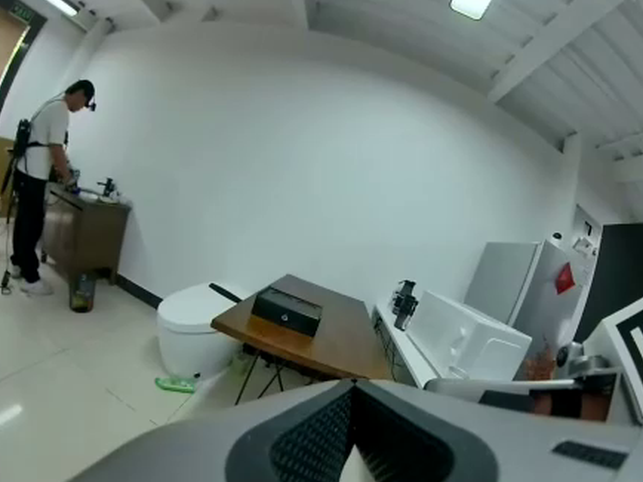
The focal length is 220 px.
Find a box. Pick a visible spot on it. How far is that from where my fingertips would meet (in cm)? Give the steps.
Where the fingertips would meet: at (364, 371), depth ≈ 11.0 cm
Box: at (283, 312), depth ≈ 73.3 cm
Forward = object depth − fingertip depth = 73.3 − 11.0 = 62.3 cm
Right of the fingertips ≈ -22.9 cm
Down from the fingertips ≈ 9.4 cm
Total distance = √(forward² + right² + down²) = √(62.3² + (-22.9)² + 9.4²) = 67.0 cm
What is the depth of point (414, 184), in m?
1.497
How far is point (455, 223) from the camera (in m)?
1.537
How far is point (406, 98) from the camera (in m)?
1.416
